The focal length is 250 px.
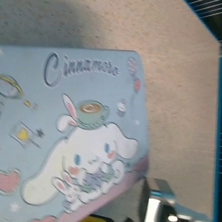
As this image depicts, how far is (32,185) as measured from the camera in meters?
0.159

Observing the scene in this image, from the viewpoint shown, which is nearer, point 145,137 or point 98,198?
point 98,198

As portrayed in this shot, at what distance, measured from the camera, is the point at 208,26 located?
0.680 meters

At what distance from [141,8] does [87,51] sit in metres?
0.246

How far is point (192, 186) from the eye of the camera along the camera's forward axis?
0.561 meters

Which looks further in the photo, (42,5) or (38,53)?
(42,5)

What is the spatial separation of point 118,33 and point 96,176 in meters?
0.220

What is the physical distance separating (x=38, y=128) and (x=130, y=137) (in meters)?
0.103

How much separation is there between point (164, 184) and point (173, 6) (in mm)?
375

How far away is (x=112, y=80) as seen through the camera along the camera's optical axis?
0.723 feet

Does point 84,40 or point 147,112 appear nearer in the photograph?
point 84,40

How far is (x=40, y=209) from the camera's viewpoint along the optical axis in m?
0.164

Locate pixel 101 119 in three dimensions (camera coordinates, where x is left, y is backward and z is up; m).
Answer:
(0.008, -0.209, -0.007)

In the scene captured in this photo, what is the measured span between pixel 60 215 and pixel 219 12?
24.17 inches

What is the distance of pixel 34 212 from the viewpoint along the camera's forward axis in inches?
6.30

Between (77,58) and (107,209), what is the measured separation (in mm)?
226

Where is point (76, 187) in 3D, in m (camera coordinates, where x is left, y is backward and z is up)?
(0.026, -0.188, -0.057)

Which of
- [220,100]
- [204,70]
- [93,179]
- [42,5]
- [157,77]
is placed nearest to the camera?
[93,179]

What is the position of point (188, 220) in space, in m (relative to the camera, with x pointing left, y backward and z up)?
(-0.067, -0.222, -0.093)

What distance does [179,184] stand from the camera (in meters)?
0.508

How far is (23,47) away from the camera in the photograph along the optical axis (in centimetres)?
15.2

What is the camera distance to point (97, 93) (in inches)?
8.05

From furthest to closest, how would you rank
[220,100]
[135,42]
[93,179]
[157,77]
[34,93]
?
[220,100] → [157,77] → [135,42] → [93,179] → [34,93]
